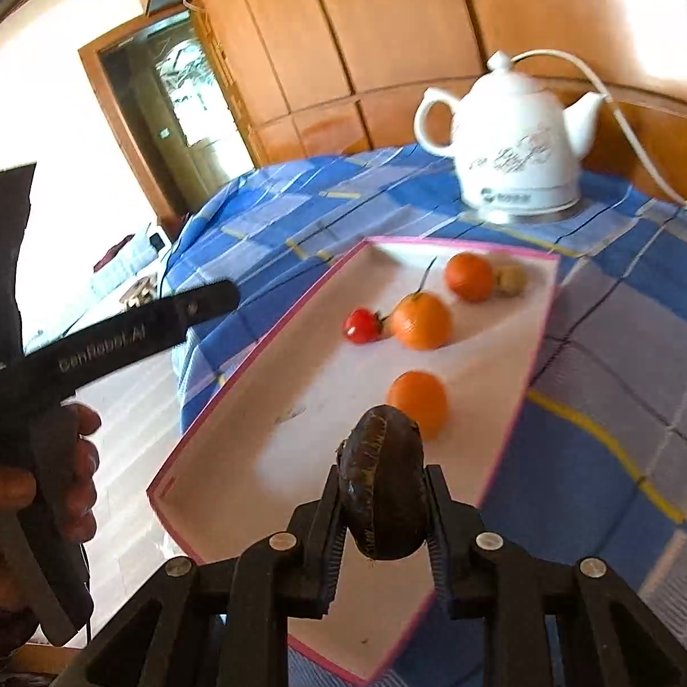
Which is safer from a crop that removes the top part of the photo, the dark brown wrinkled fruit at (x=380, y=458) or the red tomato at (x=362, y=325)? The dark brown wrinkled fruit.
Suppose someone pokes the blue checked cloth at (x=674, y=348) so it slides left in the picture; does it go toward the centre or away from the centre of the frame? Toward the centre.
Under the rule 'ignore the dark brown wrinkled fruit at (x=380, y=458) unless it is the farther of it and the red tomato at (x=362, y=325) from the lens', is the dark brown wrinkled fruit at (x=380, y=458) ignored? Yes.
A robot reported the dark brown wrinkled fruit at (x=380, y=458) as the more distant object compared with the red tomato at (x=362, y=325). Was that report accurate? No.
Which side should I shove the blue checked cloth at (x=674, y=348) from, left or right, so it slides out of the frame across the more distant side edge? Right.
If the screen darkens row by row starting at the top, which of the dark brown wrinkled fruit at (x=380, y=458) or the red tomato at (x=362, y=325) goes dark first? The red tomato.
